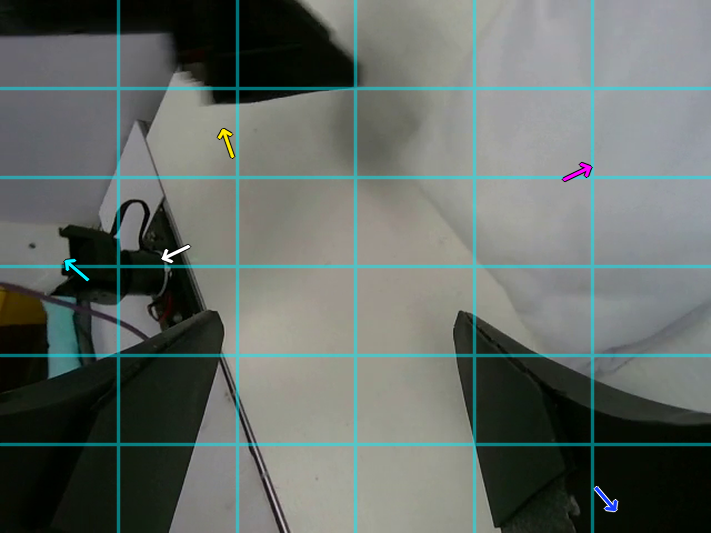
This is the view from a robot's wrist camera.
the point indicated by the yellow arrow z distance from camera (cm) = 54.5
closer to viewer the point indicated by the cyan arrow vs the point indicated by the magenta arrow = point indicated by the magenta arrow
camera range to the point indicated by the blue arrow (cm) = 6.3
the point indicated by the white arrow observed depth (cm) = 59.4
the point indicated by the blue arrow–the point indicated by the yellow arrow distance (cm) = 56.5
